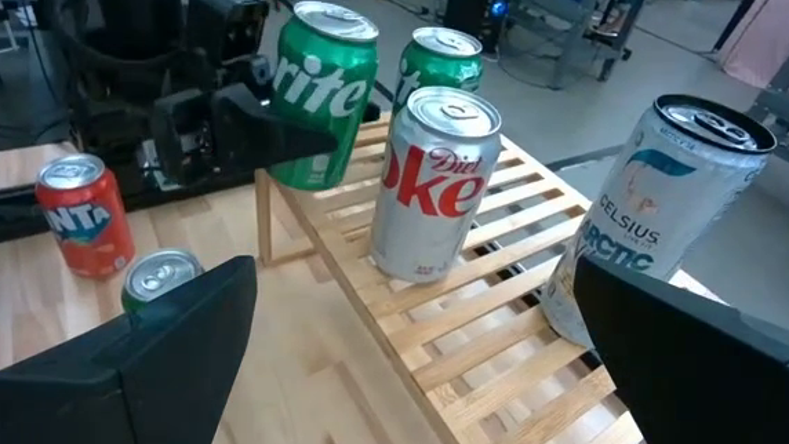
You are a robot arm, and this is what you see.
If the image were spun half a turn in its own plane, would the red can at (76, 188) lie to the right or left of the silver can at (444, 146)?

right

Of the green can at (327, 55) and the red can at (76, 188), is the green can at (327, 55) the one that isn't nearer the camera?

no

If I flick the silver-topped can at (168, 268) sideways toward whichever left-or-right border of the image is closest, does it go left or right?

left

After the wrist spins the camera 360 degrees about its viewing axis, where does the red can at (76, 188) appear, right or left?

left

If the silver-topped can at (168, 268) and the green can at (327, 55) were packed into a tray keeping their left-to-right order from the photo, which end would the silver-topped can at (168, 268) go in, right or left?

left

